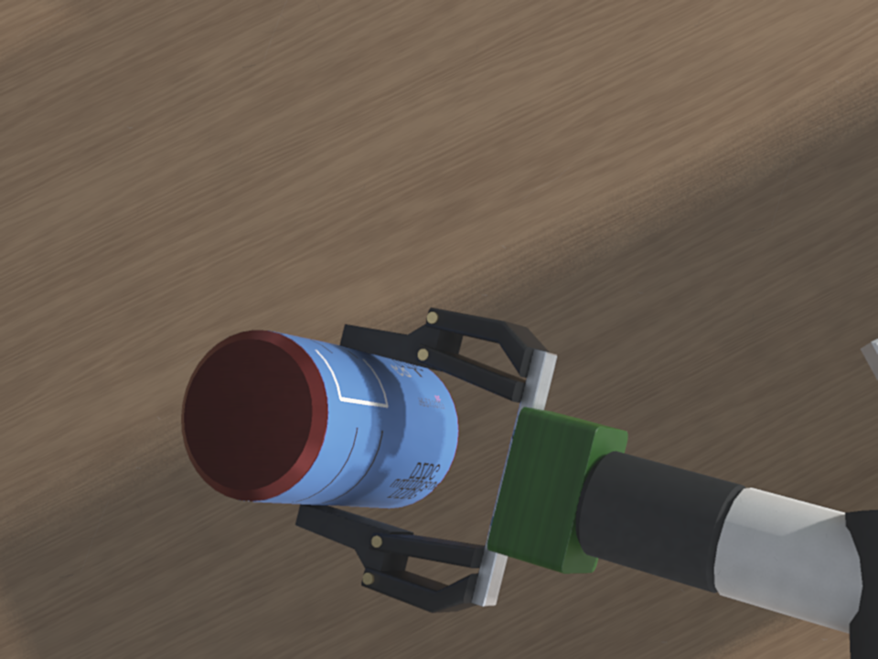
Straight-line distance, the can near (315,424) to the spot at pixel (675,538)? about 5.5 inches
How far is the spot at pixel (378,298) located from the spot at pixel (504,479)? about 43.4 inches
Which of the spot at pixel (226,410) or the spot at pixel (398,154) is the shorter distance from the camera? the spot at pixel (226,410)
Tell me the distance from the viewpoint to the can near (315,424). about 26.6 inches
how far past the spot at pixel (675,538) is the spot at pixel (505,424), depth-wise about 43.8 inches
What's the depth to the spot at pixel (378,298)? about 70.1 inches
In this image, is the spot at pixel (628,553) over 10 inches away from the camera? yep
What is the depth value of the spot at pixel (504,479)? about 27.0 inches
